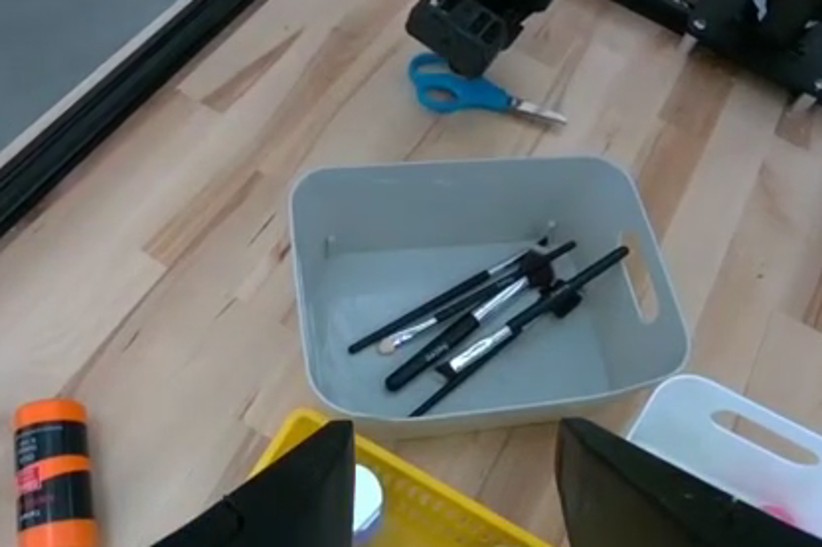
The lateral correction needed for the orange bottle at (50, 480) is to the left.
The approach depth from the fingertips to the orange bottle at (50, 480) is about 7 inches.
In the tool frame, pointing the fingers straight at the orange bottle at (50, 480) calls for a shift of 7 inches left and 4 inches down.
